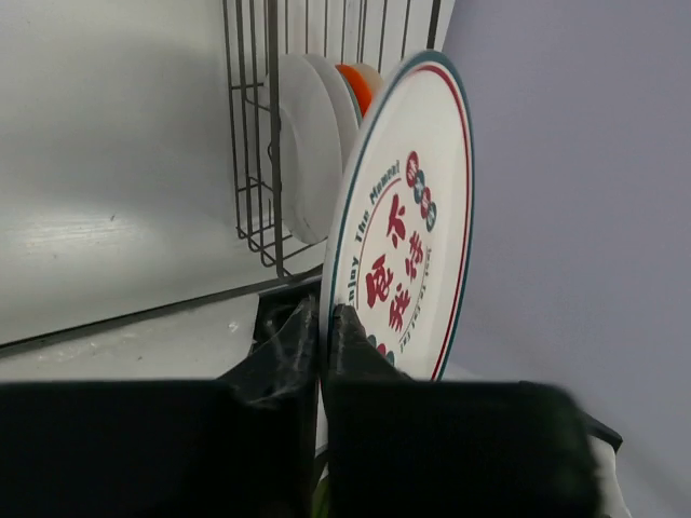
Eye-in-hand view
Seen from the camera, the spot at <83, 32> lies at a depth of 322 mm.
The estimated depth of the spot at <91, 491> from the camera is 29 mm.
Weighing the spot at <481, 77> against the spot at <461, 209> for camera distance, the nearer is the spot at <461, 209>.
